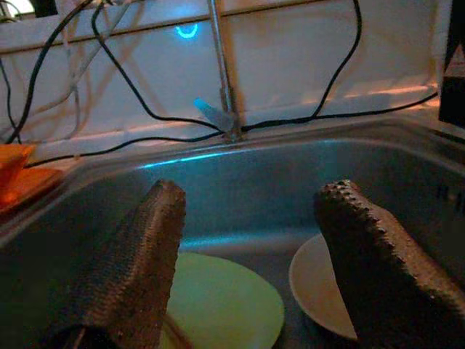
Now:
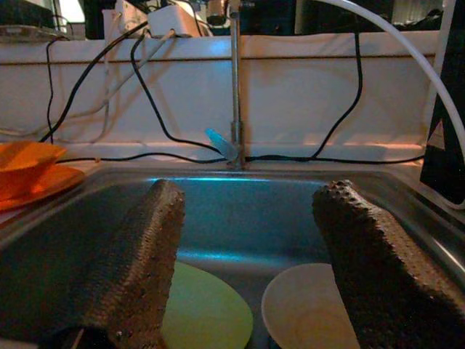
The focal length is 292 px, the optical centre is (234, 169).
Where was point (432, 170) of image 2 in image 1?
[454, 103]
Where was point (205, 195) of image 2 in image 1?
[205, 174]
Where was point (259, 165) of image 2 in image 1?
[258, 133]
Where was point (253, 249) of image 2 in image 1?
[265, 225]
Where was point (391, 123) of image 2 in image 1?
[394, 66]
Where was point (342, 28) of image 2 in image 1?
out of view
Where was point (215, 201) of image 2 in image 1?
[216, 179]
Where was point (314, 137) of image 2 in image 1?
[312, 95]
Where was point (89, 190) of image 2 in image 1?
[71, 189]
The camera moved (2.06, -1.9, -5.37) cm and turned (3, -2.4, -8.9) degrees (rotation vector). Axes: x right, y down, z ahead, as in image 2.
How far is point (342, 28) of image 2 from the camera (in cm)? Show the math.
In image 1: out of view, so can't triangulate
Estimated depth ≈ 50.8 cm
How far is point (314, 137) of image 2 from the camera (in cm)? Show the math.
In image 1: (312, 95)
Lens distortion: small
Without the rotation = (312, 95) rotated by (-3, 2.4, 8.9) degrees = (334, 124)
Parallax in x = 334 - 314 = 20 px
Pixels from centre = 334 - 234 = 100 px
Depth = (focal length * move right - pixels from centre * move ahead) / parallax = (292 * 2.06 - 100 * (-5.37)) / 20 = (601.52 - (-537)) / 20 = 1138.52 / 20 = 56.9 cm
